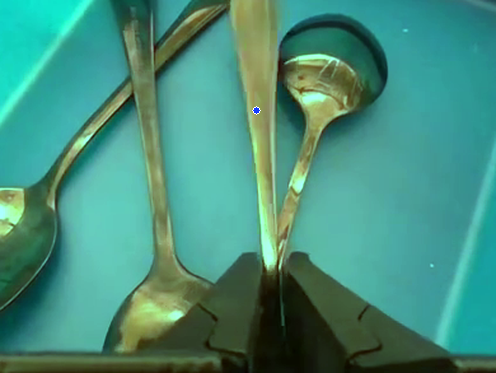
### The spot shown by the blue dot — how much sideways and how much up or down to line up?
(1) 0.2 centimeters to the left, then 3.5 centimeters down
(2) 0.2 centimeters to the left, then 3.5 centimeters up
(2)

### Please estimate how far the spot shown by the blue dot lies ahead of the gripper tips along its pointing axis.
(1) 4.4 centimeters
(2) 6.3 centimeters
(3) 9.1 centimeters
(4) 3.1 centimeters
(1)

